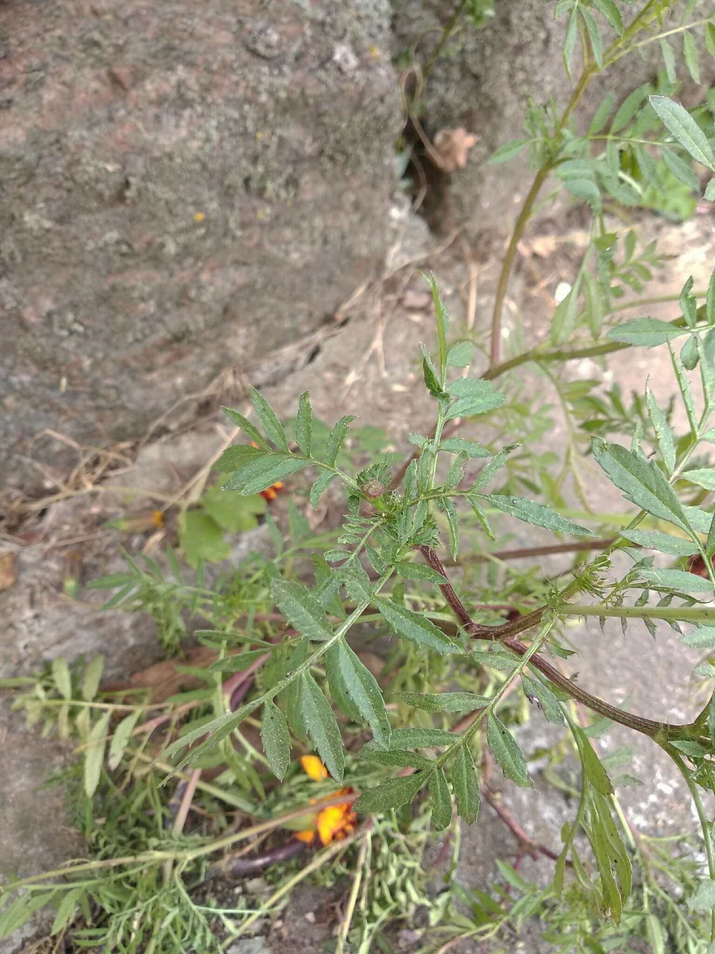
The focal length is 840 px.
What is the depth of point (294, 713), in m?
0.212
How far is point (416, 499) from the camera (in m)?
0.218
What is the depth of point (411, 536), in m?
0.216
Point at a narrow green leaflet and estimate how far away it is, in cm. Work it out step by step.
Pixel: (321, 726)
Opposite edges: (303, 672), (340, 781)
Size in the image = √((340 − 303)² + (781 − 672)²) = 115 px
Physical size ≈ 2.8 cm
Distance = focal length × physical size ÷ size in the image = 840 × 2.8 ÷ 115 = 20.5 cm
